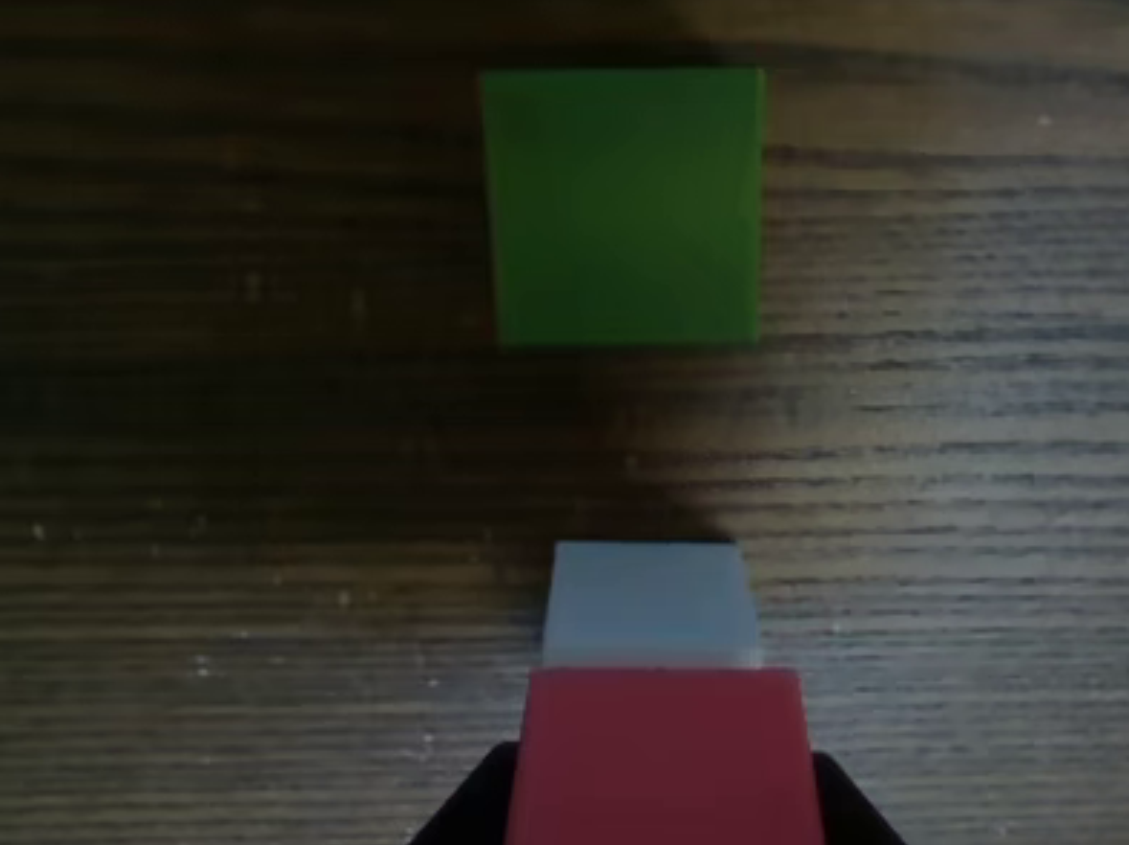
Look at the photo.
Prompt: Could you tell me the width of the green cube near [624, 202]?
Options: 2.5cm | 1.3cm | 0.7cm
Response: 2.5cm

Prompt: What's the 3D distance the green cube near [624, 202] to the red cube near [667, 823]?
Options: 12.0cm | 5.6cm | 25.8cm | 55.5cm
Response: 5.6cm

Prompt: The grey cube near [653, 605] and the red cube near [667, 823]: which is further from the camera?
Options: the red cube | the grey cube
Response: the grey cube

